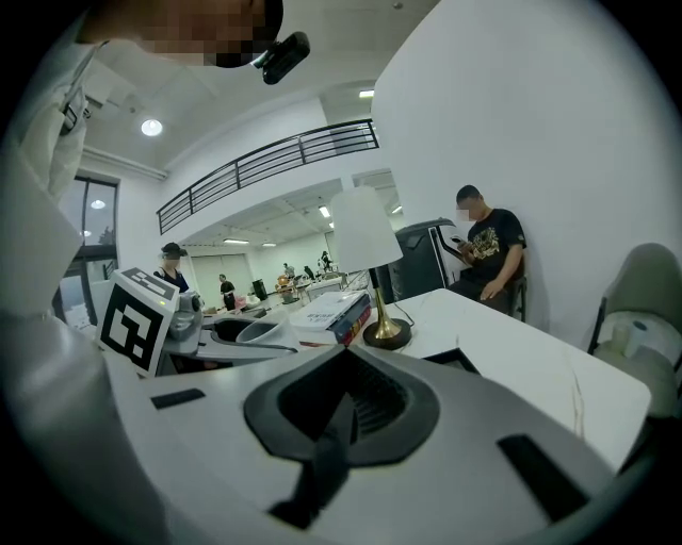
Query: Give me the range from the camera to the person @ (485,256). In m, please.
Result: 0.9
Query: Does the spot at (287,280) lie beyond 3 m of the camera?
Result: Yes.
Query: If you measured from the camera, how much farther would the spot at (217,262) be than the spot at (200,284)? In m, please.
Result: 0.9
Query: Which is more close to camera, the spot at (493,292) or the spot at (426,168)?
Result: spot at (493,292)
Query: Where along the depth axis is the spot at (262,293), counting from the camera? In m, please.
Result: 6.3
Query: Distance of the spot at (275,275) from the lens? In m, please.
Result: 6.3
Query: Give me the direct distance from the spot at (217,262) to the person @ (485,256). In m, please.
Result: 7.5
